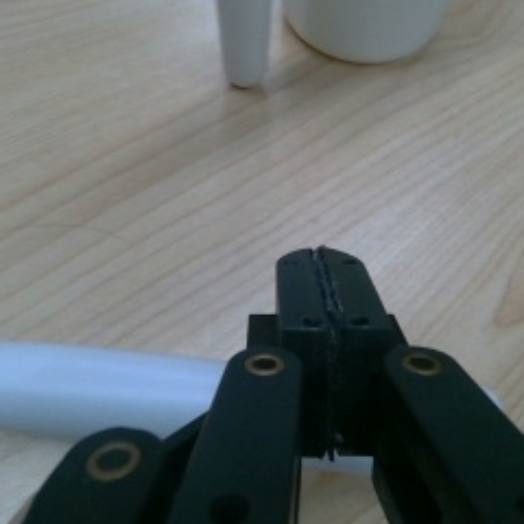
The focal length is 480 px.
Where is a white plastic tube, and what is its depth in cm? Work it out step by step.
Pixel: (22, 383)
Endpoints: (8, 426), (15, 343)
Size in the image = √((15 - 8)² + (426 - 343)²) = 83 px
Real size ≈ 2.2 cm
Depth = focal length · real size / size in the image = 480 · 2.2 / 83 = 12.7 cm
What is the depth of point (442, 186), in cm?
17.6
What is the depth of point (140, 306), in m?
0.15
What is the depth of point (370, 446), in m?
0.08
